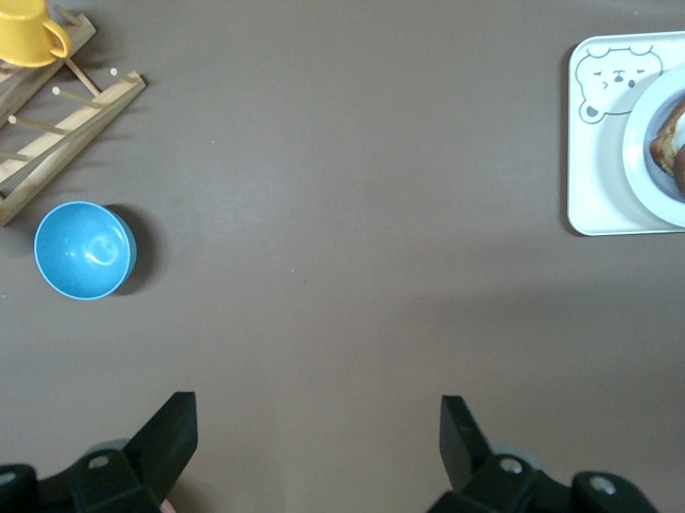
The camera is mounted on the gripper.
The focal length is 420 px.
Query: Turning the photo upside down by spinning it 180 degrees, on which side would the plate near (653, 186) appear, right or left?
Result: Left
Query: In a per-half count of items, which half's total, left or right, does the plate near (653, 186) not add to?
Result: Left
